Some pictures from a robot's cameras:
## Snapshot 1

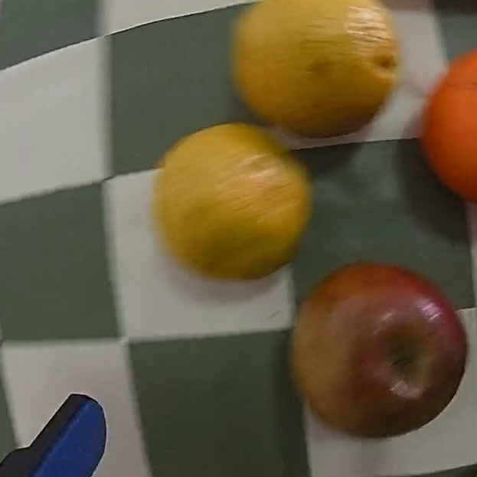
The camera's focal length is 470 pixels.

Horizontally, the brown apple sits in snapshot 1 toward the right.
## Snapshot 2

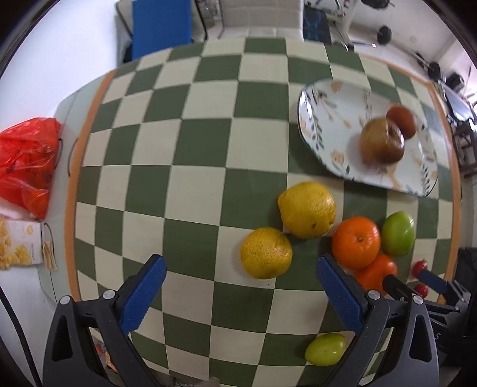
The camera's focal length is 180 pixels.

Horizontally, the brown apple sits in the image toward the right.
